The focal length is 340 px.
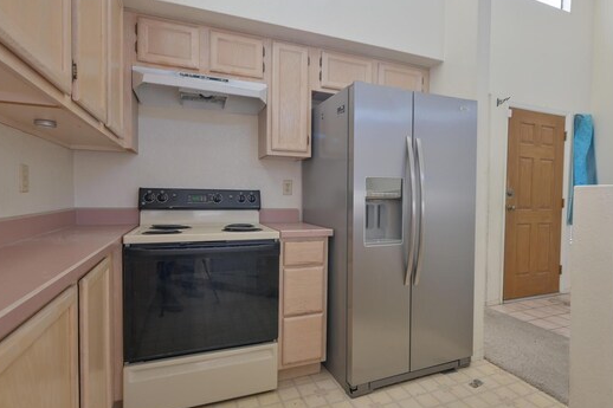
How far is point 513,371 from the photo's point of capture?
2152 mm

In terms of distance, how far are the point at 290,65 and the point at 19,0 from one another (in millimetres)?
1690

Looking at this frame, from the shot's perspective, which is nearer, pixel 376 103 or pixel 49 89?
pixel 49 89

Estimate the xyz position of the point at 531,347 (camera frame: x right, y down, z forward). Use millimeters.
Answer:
(1721, 1089, 2483)

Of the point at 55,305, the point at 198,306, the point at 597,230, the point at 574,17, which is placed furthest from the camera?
the point at 574,17

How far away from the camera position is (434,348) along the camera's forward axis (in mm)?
2116

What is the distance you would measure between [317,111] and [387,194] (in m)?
0.79

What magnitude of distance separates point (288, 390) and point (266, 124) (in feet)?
5.45

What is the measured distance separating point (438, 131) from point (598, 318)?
1246 mm

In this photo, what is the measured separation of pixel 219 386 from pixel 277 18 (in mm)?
2223

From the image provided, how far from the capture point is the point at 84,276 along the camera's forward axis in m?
1.19

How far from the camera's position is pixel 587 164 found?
377 centimetres

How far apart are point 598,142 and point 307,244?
3950mm

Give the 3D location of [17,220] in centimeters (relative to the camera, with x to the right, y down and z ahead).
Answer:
(-117, 7, 145)

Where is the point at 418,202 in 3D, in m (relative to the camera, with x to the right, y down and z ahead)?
(0.67, -0.01, 1.97)

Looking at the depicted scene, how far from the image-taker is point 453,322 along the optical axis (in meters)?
2.15

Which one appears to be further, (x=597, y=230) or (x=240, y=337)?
(x=240, y=337)

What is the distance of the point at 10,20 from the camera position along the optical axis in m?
0.75

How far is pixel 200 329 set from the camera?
1.83 m

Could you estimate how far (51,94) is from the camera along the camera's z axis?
1002mm

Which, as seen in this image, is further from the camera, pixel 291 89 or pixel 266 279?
pixel 291 89

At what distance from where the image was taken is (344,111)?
1966 millimetres

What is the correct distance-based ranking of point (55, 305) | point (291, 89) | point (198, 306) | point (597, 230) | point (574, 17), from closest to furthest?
point (55, 305), point (597, 230), point (198, 306), point (291, 89), point (574, 17)
